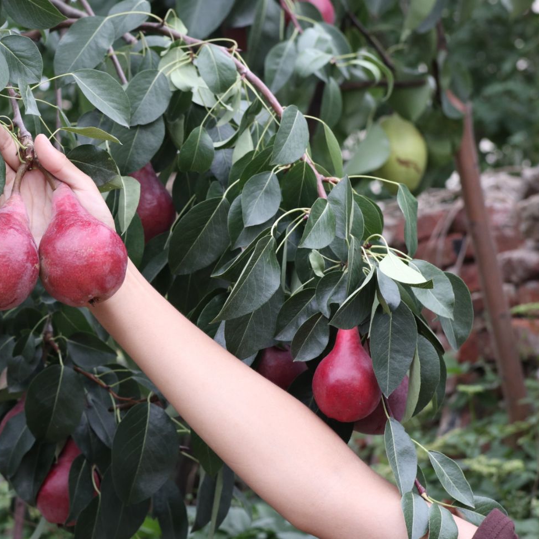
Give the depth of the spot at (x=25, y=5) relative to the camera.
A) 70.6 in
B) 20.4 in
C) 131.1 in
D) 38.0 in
D

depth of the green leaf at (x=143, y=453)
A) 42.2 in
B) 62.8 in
A

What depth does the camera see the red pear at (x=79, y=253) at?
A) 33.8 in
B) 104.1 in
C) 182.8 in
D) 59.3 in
A

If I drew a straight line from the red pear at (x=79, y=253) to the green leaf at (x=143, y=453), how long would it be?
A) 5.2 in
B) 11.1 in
B

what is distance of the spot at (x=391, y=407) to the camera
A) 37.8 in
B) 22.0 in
A

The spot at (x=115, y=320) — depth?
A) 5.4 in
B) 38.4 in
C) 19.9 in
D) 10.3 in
B

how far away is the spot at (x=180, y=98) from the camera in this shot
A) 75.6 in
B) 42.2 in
B

